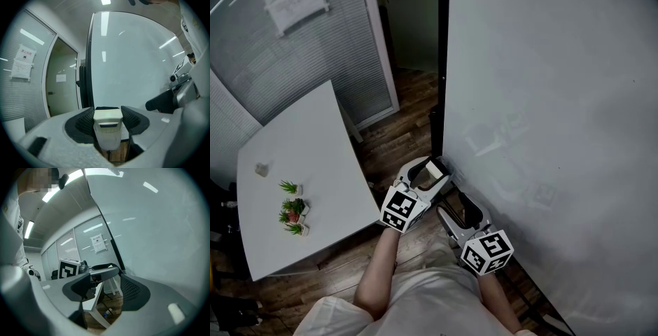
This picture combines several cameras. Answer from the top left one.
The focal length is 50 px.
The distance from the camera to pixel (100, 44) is 16.0 cm.
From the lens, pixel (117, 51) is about 15.4 cm away.
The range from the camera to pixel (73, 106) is 131.1 cm.
